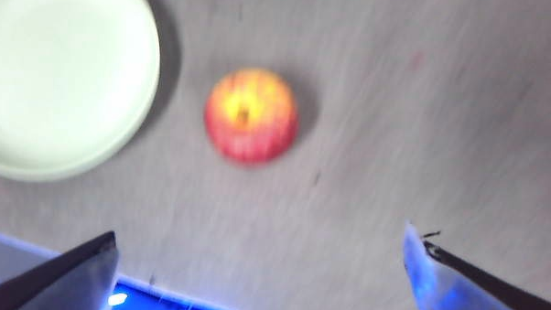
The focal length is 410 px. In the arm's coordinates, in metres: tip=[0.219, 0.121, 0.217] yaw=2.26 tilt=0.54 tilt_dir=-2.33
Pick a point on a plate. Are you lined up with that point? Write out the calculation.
Plate: pixel (63, 50)
Going straight down, the gripper lands at: (281, 237)
Offset right in the image ≈ -0.196 m
Offset up in the image ≈ 0.164 m
Image right, in the arm's axes = (cos(yaw), sin(yaw)) = (cos(2.26), sin(2.26)) = (-0.636, 0.772)
Image up, in the arm's axes = (-sin(yaw), cos(yaw)) = (-0.772, -0.636)
Move = offset right × image right + offset up × image up = -0.196 × (-0.636, 0.772) + 0.164 × (-0.772, -0.636) = (-0.002, -0.256) m
New position = tip + move = (0.219, 0.121) + (-0.002, -0.256) = (0.217, -0.135) m
Length of the move = √((-0.002)² + (-0.256)²) = 0.256 m
Lined up (within 0.02 m)? 0.256 ≥ 0.02, so no
